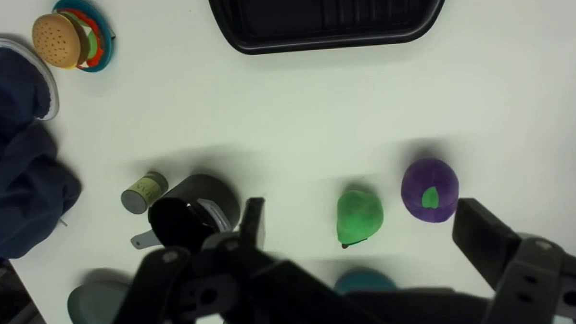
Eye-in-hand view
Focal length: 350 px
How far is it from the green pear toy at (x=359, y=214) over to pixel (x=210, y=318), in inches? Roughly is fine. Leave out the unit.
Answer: 17
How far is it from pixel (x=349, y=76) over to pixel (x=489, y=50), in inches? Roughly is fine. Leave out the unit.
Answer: 6
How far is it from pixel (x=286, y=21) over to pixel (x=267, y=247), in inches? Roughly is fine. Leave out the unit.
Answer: 14
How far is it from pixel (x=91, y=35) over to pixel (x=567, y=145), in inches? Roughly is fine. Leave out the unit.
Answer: 23
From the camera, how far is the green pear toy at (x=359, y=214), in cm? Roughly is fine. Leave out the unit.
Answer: 45
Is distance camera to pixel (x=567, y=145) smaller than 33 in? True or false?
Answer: True.
